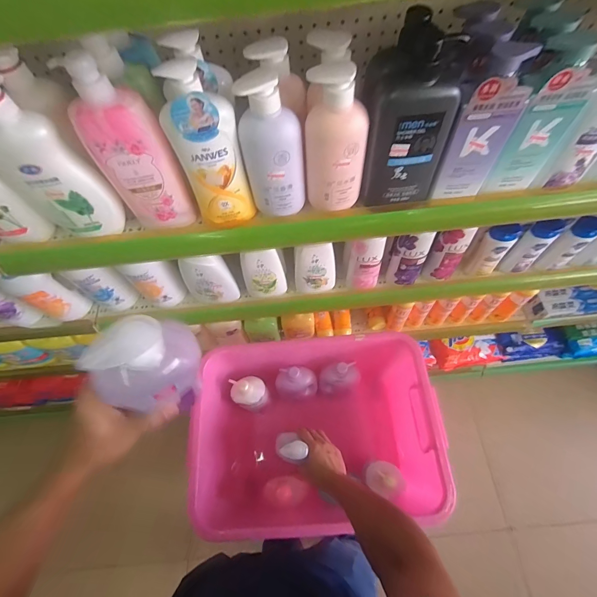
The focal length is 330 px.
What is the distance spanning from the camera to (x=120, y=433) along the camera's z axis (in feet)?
1.199

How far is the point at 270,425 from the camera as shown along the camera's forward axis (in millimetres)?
1063

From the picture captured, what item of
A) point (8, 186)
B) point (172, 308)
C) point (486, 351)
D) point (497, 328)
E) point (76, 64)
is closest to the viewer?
point (76, 64)

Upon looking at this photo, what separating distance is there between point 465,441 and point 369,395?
666mm

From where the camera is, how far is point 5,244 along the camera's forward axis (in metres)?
0.530

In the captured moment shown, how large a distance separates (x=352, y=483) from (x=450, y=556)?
1.334 metres

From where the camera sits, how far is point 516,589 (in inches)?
45.99

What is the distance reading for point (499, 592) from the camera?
1.239m

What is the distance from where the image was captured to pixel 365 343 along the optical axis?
81.1 cm

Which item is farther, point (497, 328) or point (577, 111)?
point (497, 328)

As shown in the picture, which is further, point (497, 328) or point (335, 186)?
point (497, 328)

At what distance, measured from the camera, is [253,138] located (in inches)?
16.25

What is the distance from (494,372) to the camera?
136.3cm

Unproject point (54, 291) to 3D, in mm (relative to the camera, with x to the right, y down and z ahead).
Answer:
(-505, -15, 688)

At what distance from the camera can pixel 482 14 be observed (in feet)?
1.322

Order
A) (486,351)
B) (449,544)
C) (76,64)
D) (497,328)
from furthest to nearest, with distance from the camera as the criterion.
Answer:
(449,544), (486,351), (497,328), (76,64)

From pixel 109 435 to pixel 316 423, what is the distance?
2.615 ft

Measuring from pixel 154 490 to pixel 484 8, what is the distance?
128.4 centimetres

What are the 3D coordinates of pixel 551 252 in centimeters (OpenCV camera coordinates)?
(54.8, -10.0, 72.0)

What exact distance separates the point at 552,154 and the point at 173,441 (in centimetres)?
114.0

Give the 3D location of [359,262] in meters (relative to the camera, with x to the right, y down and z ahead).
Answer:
(0.124, -0.073, 0.679)

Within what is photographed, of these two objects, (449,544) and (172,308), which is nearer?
(172,308)

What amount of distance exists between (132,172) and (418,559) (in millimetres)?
596
